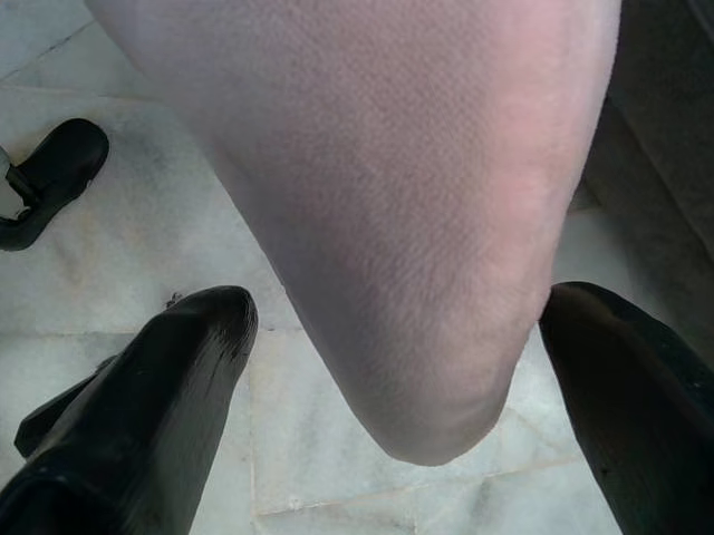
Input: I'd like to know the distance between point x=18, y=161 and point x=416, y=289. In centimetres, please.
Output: About 67.1 cm
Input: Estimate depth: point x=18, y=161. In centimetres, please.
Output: About 56.3 cm
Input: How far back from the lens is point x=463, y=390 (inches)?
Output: About 2.8 in
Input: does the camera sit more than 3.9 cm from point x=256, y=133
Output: Yes
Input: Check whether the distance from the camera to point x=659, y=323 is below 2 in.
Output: No
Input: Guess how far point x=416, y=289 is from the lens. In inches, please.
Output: About 2.5 in
